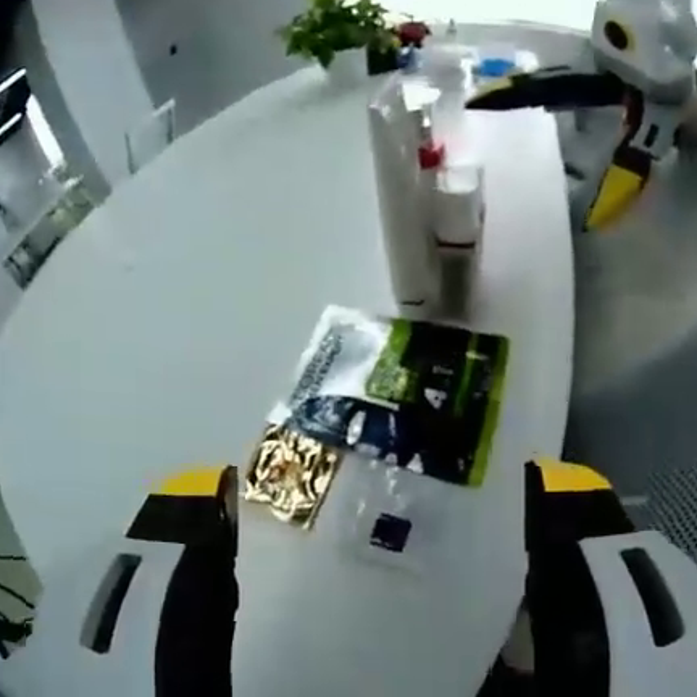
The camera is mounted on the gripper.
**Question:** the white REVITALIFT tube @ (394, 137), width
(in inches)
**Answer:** 1.0 inches

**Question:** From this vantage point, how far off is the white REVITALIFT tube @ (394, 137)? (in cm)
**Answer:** 15.3 centimetres

